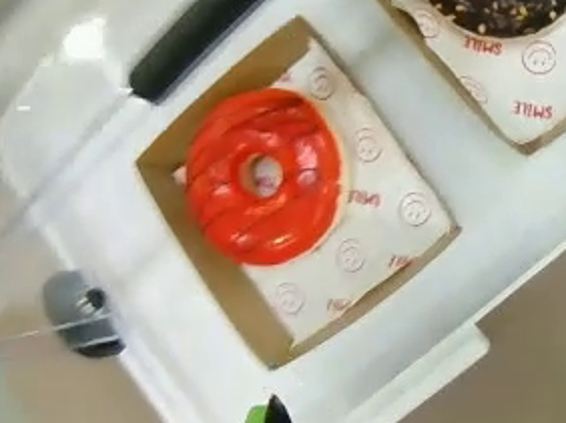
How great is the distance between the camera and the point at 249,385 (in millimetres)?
416

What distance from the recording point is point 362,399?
0.385 metres

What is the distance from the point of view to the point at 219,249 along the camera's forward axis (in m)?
0.399

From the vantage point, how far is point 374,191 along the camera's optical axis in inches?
15.24

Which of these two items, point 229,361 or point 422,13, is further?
point 229,361

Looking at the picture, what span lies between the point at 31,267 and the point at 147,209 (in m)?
0.103

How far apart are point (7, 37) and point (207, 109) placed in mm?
138

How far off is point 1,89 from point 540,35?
10.21 inches

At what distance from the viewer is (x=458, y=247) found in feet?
1.215

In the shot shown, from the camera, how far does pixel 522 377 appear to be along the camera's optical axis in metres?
0.369

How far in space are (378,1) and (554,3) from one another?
0.090 m

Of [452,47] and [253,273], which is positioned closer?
[452,47]

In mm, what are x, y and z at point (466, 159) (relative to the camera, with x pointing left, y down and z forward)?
(-94, -27, 368)

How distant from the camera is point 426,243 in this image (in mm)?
377

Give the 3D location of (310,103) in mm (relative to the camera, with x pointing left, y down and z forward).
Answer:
(-13, -56, 376)

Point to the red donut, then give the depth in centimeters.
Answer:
(263, 175), 39.2 centimeters

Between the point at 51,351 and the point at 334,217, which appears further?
the point at 51,351

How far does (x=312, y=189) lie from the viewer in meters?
0.373
